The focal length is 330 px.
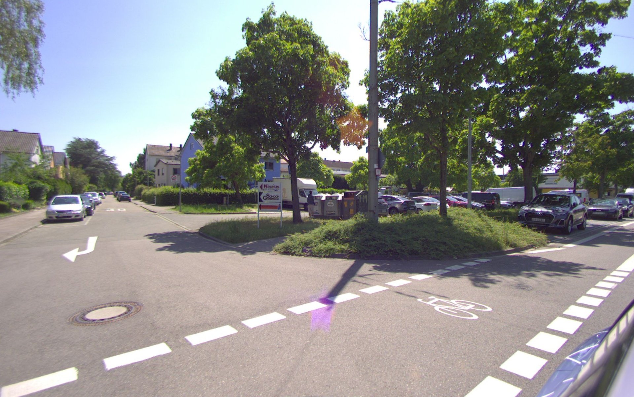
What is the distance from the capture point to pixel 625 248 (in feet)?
31.7

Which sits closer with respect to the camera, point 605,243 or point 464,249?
point 464,249

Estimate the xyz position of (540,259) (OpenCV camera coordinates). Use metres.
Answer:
(5.47, 1.51, 7.90)

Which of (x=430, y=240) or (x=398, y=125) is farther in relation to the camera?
(x=398, y=125)

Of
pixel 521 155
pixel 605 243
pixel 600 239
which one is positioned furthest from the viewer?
pixel 521 155

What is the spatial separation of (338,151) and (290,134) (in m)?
3.06

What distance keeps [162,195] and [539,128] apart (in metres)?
35.6

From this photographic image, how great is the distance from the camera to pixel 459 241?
8.82 m

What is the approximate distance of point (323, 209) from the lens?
69.0 feet

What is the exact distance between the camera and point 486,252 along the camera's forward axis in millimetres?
8718

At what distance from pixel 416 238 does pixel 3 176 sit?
1298 inches

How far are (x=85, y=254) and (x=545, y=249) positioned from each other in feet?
41.6

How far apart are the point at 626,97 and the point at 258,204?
1800cm

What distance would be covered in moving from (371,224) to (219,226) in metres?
7.50

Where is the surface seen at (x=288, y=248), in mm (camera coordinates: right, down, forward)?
(-665, 1406, 8983)

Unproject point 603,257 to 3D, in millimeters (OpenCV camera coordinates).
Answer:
(7233, 1510, 8170)

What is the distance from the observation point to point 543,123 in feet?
61.5

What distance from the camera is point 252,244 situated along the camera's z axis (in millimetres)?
10156

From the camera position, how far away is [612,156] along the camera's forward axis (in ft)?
98.8

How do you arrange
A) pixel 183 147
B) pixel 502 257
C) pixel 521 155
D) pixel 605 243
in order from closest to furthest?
pixel 502 257 → pixel 605 243 → pixel 521 155 → pixel 183 147

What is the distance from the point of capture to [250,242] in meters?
10.6

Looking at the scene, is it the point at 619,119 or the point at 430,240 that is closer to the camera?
the point at 430,240

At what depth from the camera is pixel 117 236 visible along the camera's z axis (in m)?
11.8
